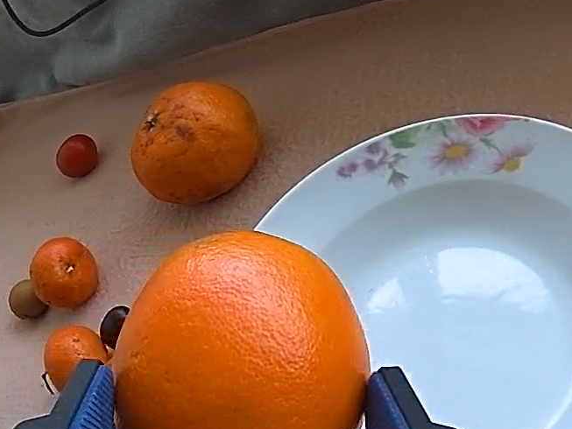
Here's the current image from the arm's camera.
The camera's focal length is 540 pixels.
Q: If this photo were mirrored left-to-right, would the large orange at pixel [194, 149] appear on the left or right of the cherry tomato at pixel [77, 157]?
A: Left
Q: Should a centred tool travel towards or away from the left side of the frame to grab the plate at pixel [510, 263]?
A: Away from
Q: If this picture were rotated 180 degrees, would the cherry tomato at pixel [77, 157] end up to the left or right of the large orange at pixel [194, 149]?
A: Right
